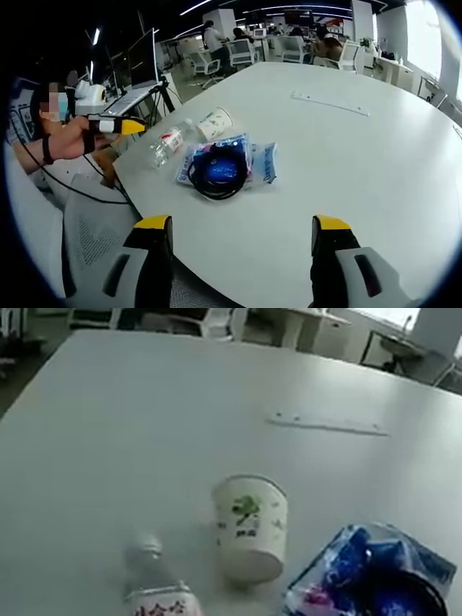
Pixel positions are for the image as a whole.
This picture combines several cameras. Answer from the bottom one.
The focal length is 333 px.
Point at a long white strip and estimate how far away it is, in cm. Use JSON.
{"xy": [327, 425], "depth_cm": 61.4}
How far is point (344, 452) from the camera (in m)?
0.544
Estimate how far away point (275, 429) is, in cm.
54.8
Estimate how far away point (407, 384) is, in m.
1.252
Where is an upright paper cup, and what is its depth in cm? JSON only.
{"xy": [249, 525], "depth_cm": 26.0}
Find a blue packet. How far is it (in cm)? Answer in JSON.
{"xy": [365, 596], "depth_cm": 26.4}
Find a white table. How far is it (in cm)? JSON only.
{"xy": [140, 425], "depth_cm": 44.5}
